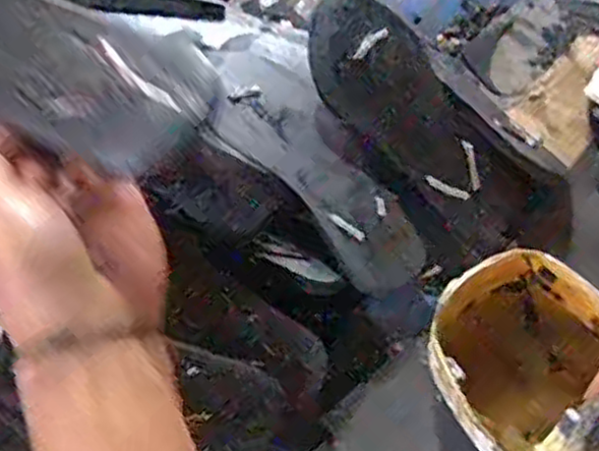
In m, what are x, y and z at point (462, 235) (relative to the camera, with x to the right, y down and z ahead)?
(0.135, 0.008, 0.599)

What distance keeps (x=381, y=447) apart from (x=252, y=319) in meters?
0.136

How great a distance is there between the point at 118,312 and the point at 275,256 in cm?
26.8

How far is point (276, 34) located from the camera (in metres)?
0.701

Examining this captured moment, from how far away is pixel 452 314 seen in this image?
0.508m

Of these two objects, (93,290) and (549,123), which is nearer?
(93,290)

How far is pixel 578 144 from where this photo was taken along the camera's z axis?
2.091ft

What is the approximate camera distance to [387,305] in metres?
0.571

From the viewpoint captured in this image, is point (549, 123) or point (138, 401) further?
point (549, 123)

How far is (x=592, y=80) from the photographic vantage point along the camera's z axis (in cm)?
68.1

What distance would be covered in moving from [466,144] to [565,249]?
0.122 meters

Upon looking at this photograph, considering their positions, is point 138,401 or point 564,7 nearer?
point 138,401

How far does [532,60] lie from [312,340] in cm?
36.2

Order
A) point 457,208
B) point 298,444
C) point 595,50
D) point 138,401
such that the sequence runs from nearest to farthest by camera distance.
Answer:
point 138,401 < point 298,444 < point 457,208 < point 595,50

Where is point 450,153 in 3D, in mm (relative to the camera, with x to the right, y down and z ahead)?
(126, -60, 601)

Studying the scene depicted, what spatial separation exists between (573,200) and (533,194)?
0.036m

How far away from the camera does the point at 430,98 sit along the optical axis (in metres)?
0.601

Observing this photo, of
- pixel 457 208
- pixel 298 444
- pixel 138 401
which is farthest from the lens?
pixel 457 208

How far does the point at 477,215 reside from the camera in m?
0.599

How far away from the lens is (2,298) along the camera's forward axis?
0.300m

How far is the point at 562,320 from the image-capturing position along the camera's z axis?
1.666ft

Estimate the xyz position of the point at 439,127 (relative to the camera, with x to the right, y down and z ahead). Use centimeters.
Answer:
(11.7, -8.1, 60.0)

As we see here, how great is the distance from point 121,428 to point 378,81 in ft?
1.297
